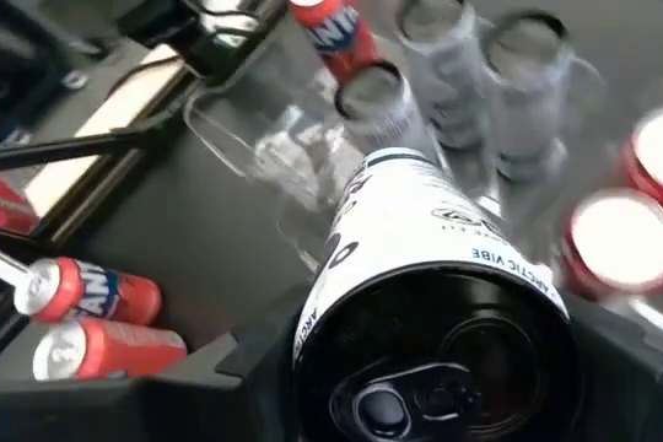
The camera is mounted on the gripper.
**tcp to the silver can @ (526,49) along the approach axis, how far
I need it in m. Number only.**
0.188

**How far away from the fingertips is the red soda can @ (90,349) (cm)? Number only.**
36.1

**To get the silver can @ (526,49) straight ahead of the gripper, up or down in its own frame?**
up

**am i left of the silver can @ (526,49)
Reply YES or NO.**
YES.

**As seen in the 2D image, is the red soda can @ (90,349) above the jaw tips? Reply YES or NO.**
NO.

